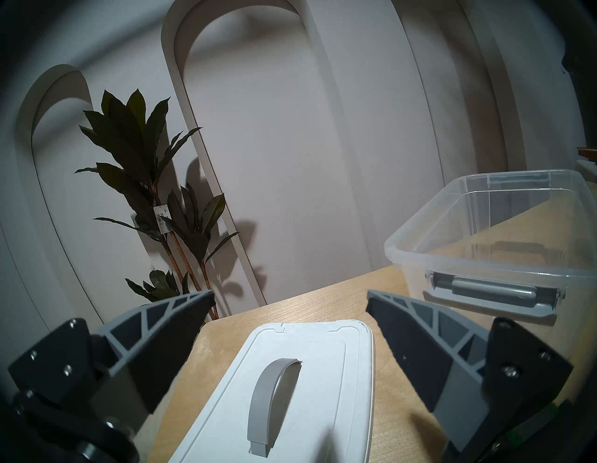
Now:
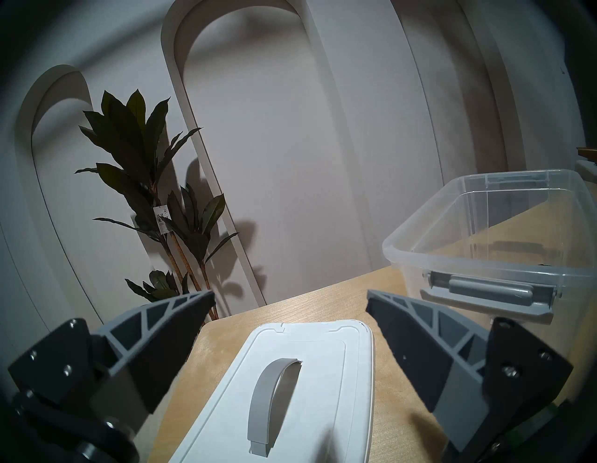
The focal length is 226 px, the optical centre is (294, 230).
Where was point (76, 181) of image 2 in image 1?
[77, 181]
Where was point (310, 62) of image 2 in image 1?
[310, 62]
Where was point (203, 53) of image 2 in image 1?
[203, 52]
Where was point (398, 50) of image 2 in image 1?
[399, 50]
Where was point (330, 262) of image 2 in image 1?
[330, 261]
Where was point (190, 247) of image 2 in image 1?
[190, 247]
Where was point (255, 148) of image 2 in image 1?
[255, 148]
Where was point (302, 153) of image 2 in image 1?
[302, 153]
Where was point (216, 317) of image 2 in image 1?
[216, 316]
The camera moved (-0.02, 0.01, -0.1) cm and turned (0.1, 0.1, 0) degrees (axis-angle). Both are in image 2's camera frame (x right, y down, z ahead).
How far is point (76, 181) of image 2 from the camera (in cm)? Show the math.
Same point in image 1: (77, 181)
Lens distortion: too large to triangulate
Depth by eye ~ 127.7 cm
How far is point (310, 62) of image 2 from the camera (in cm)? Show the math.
Same point in image 1: (310, 62)
Lens distortion: too large to triangulate
Depth by eye ~ 124.0 cm
